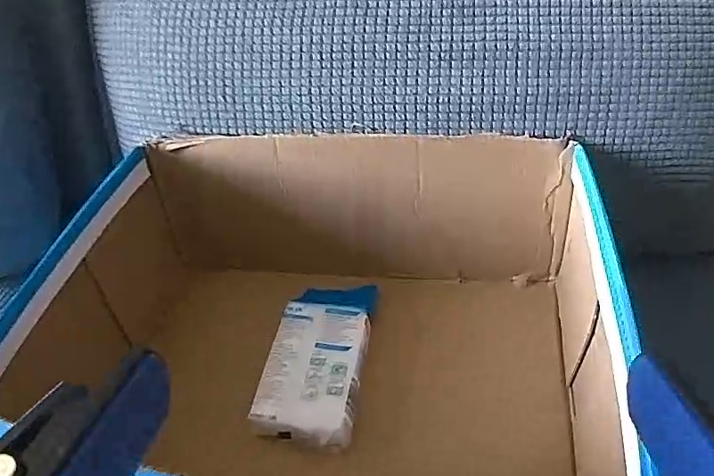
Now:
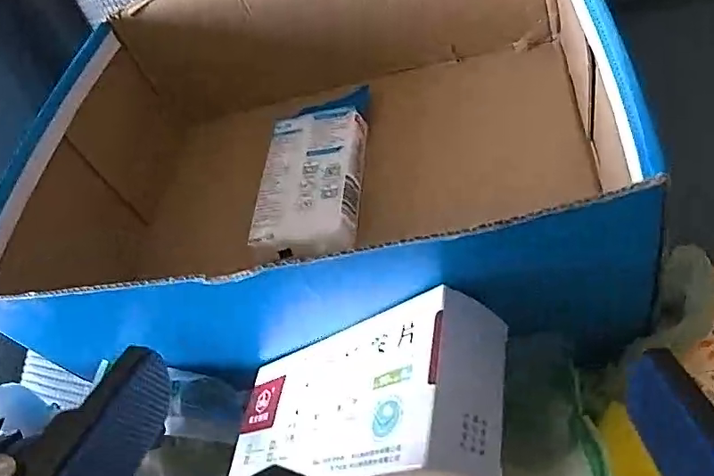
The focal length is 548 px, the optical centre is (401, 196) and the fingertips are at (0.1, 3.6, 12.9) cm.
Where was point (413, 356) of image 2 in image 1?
out of view
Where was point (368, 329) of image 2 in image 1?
out of view
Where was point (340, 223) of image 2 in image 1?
[342, 422]
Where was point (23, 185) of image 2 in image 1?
[36, 303]
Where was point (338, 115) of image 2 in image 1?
[348, 314]
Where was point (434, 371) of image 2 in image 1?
out of view
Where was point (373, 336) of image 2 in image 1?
out of view
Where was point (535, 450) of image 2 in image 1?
out of view
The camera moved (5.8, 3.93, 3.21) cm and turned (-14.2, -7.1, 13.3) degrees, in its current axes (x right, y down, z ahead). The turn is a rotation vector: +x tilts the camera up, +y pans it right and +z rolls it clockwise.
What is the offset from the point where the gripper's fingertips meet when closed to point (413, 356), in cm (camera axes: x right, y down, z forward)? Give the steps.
In image 1: out of view, so can't triangulate
Depth by eye ≈ 14.2 cm
Right of the camera ≈ 0.3 cm
Down from the camera ≈ 4.3 cm
Offset = (right, down, depth) - fingertips = (0.3, 4.3, 14.2) - (0.1, 3.6, 12.9) = (0.2, 0.7, 1.3) cm
Between the fingers? maybe
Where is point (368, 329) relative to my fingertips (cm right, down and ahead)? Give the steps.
In image 1: out of view, so can't triangulate
Depth by eye ≈ 16.6 cm
Right of the camera = (x - centre x) * depth / focal length = (368 - 401) * 16.6 / 548 = -1.0 cm
Down from the camera = (y - centre y) * depth / focal length = (329 - 196) * 16.6 / 548 = 4.0 cm
Offset = (right, down, depth) - fingertips = (-1.0, 4.0, 16.6) - (0.1, 3.6, 12.9) = (-1.1, 0.4, 3.7) cm
Between the fingers? no
